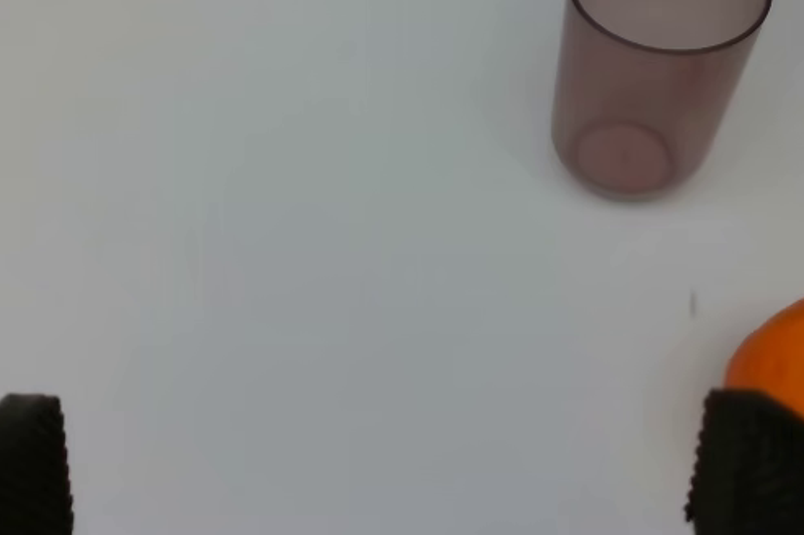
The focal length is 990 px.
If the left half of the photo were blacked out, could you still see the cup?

yes

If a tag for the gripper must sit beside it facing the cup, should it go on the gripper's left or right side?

right

